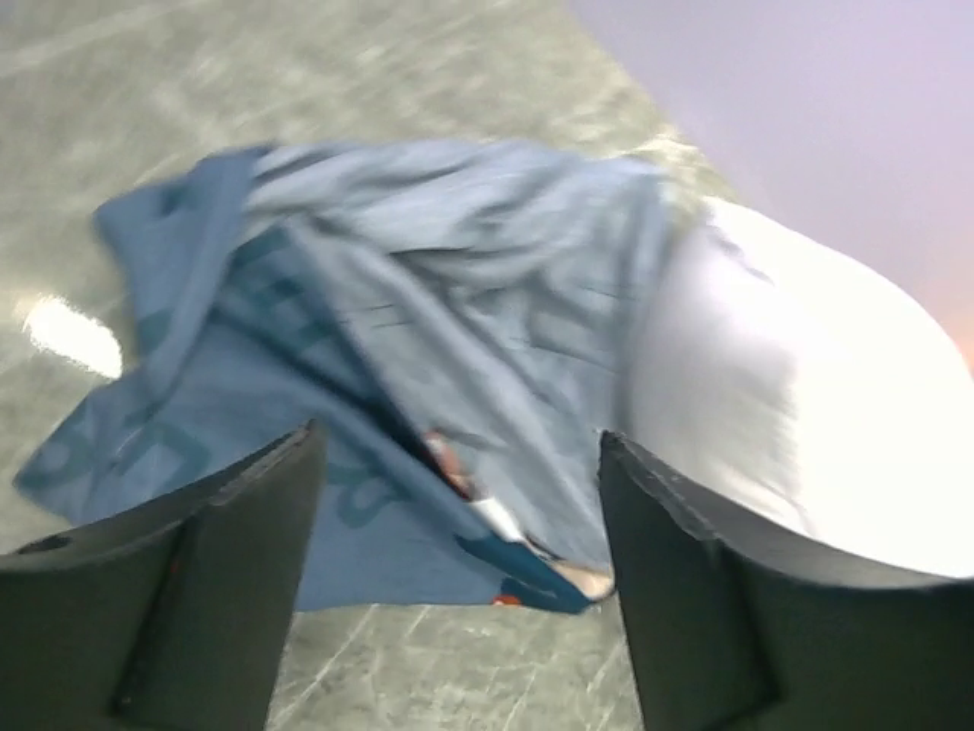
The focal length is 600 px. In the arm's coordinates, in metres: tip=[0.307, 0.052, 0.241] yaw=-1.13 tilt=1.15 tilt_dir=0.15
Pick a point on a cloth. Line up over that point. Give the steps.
Cloth: pixel (434, 300)
Spot straight below the gripper: (254, 460)
Gap right in the image ~ 0.070 m
Gap up in the image ~ 0.087 m
Image right, in the arm's axes = (cos(yaw), sin(yaw)) = (cos(-1.13), sin(-1.13)) = (0.427, -0.904)
Image up, in the arm's axes = (-sin(yaw), cos(yaw)) = (0.904, 0.427)
Move = gap right * image right + gap up * image up = 0.070 * (0.427, -0.904) + 0.087 * (0.904, 0.427) = (0.109, -0.026) m
New position = tip + move = (0.307, 0.052) + (0.109, -0.026) = (0.416, 0.026) m
Distance to move = sqrt(0.109**2 + (-0.026)**2) = 0.112 m
Lined up before the move (within 0.02 m)? 0.112 >= 0.02, so no
